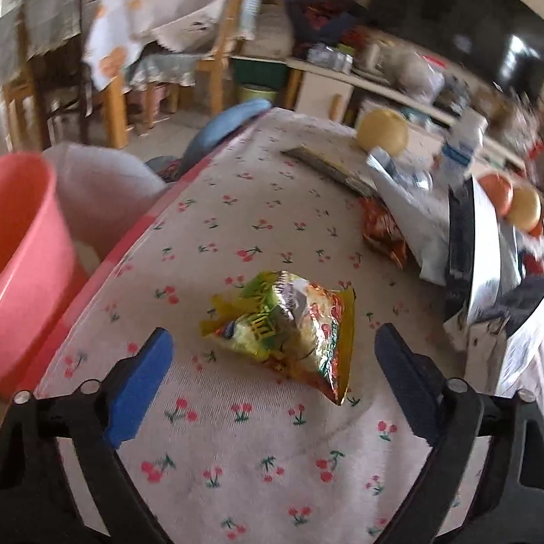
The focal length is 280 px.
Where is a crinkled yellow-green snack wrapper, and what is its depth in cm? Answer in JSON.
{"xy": [287, 329], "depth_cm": 12.9}
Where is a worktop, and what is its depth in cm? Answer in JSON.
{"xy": [269, 455], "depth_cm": 11.2}
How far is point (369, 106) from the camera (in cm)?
114.1
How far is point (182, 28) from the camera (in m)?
0.830
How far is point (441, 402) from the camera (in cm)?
6.1
